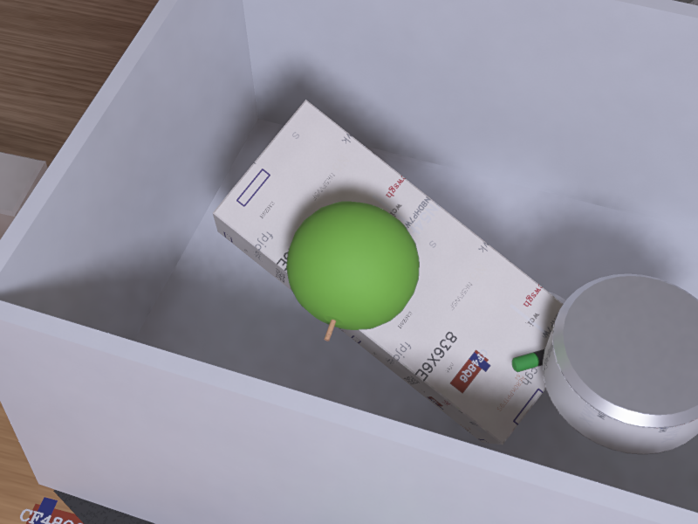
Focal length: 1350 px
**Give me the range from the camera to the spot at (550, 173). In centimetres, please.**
84.0 cm.

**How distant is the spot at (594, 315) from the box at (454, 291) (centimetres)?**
7.5 cm.

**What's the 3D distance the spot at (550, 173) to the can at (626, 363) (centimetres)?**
23.6 cm.

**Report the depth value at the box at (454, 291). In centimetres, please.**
67.9 cm.

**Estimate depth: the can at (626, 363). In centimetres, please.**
62.7 cm.

